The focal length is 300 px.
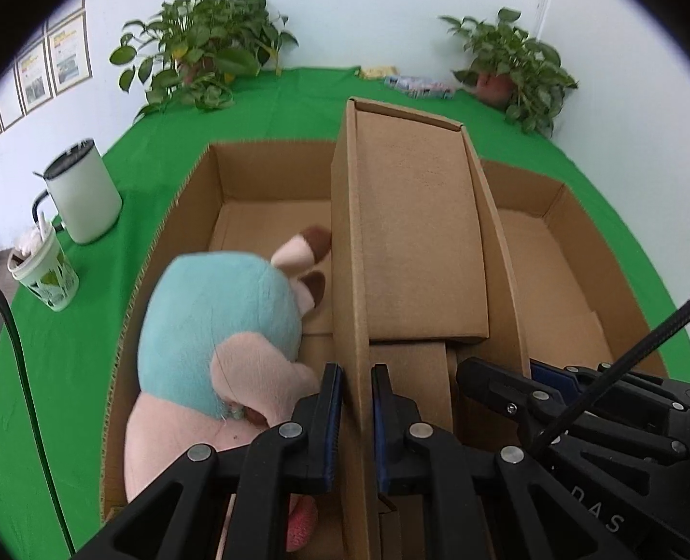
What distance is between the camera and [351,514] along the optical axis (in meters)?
0.106

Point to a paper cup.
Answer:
(48, 274)

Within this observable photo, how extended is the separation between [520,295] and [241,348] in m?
0.272

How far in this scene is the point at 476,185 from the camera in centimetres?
16.8

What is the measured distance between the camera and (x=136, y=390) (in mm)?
122

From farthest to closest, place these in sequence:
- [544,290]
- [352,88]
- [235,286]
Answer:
1. [352,88]
2. [544,290]
3. [235,286]

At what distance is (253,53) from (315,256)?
75.0 centimetres

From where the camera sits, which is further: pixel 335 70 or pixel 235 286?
pixel 335 70

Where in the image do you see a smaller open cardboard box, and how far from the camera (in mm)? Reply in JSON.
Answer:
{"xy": [412, 230], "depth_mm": 154}

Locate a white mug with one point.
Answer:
[81,192]

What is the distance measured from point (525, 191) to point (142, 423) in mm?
445

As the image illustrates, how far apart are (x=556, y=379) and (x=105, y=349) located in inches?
12.83

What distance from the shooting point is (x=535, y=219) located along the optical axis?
35.9 centimetres

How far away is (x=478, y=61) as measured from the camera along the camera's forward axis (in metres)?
0.653

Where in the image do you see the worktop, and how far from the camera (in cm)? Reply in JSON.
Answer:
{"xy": [113, 230], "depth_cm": 27.8}

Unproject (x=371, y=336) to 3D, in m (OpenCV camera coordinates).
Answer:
(0.012, 0.026, 0.136)

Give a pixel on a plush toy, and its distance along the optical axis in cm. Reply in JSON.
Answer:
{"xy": [219, 327], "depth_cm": 11.7}

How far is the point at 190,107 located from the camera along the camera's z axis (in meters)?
0.523

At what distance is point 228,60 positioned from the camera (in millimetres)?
513

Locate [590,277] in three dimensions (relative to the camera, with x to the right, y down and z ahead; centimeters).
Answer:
(30.4, -0.8, 27.5)

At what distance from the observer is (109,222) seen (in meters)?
0.273

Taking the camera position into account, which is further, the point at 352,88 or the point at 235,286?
the point at 352,88
